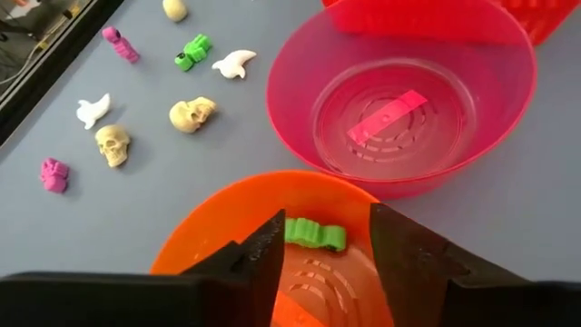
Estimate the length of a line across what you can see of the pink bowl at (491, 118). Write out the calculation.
Physical span ≈ 11.3 cm
Opposite edges: (267, 99), (530, 99)
Apparent span = 530 - 267 = 263 px
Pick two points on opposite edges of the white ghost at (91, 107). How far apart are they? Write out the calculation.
Physical span ≈ 3.2 cm
Opposite edges: (80, 119), (106, 93)
Apparent span = √((106 - 80)² + (119 - 93)²) = 37 px
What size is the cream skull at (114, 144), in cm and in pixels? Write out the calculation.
Physical span ≈ 3.1 cm
Opposite edges: (103, 126), (125, 161)
Apparent span = √((125 - 103)² + (161 - 126)²) = 41 px
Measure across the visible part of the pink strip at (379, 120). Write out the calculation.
Physical span ≈ 4.9 cm
Opposite edges: (352, 138), (420, 94)
Apparent span = √((420 - 352)² + (138 - 94)²) = 81 px
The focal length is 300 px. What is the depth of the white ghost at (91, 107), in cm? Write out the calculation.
Distance from the camera = focal length × physical span / apparent span = 300 × 3.2 / 37 = 25.9 cm
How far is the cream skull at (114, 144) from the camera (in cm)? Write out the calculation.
Distance from the camera = focal length × physical span / apparent span = 300 × 3.1 / 41 = 22.7 cm
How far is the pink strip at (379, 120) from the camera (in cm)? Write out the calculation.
Distance from the camera = focal length × physical span / apparent span = 300 × 4.9 / 81 = 18.1 cm
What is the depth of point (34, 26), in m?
2.77
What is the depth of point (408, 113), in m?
0.17
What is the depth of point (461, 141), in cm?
15.6
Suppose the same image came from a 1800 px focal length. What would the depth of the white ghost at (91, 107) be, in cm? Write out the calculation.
Distance from the camera = focal length × physical span / apparent span = 1800 × 3.2 / 37 = 155.7 cm
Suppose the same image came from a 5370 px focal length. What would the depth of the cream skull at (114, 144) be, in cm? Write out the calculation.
Distance from the camera = focal length × physical span / apparent span = 5370 × 3.1 / 41 = 406.0 cm
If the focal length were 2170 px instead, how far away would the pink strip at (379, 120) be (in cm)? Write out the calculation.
Distance from the camera = focal length × physical span / apparent span = 2170 × 4.9 / 81 = 131.3 cm
